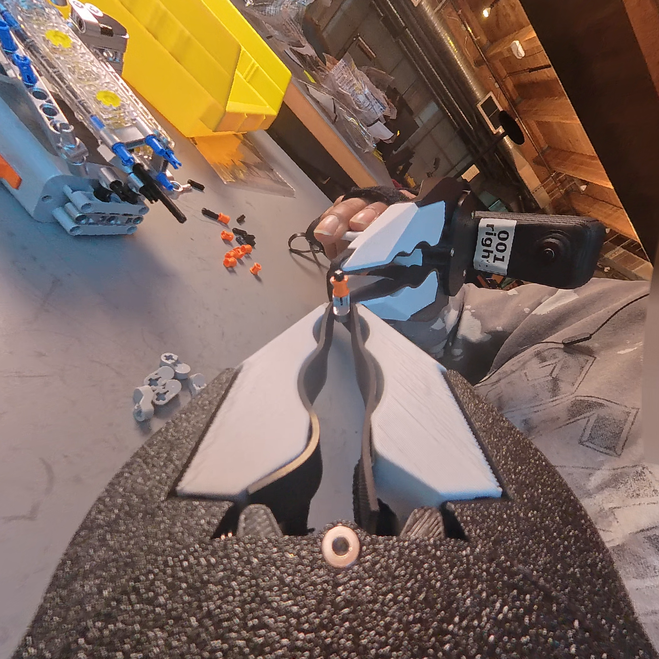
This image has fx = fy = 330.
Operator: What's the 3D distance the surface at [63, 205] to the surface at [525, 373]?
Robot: 379 mm
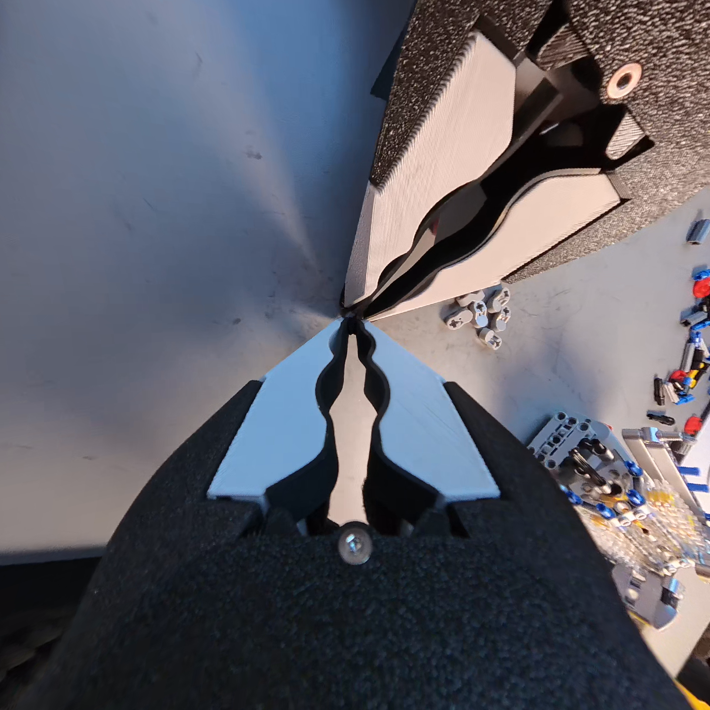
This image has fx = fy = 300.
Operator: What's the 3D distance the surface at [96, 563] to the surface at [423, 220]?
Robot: 219 mm
